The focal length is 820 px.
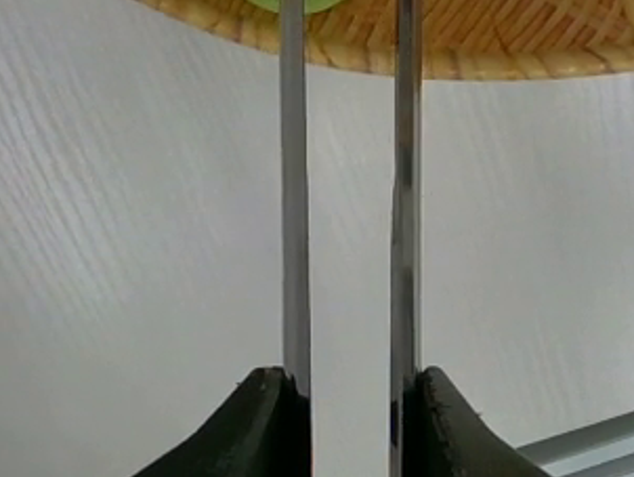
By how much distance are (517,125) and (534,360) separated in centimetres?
9.5

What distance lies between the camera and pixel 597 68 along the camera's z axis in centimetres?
21.9

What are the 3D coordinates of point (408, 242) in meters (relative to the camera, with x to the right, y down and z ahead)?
(0.032, 0.002, 0.287)

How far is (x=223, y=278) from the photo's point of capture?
292 millimetres

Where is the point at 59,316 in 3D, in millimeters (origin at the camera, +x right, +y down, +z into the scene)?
(-92, 28, 295)

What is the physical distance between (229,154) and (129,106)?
35mm

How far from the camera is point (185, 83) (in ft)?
0.862

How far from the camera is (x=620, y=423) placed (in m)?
0.329

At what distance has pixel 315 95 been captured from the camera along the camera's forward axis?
0.876 ft

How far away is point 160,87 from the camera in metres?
0.263

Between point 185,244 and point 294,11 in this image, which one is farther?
point 185,244

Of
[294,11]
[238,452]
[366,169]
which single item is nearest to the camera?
[238,452]

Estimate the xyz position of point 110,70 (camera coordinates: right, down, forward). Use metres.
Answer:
(-0.064, -0.052, 0.260)

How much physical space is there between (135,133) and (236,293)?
0.066m

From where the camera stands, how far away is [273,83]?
0.866ft

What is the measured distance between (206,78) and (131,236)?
6.1 cm

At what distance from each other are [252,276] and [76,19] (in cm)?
10.2

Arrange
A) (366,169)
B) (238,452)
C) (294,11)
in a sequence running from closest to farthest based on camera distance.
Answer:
(238,452) < (294,11) < (366,169)

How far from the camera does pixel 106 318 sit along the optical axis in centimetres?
29.6

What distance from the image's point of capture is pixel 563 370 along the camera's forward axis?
12.44 inches

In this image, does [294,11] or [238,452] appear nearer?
[238,452]

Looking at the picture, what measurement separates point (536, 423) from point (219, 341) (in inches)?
5.20

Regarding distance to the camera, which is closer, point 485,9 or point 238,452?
point 238,452
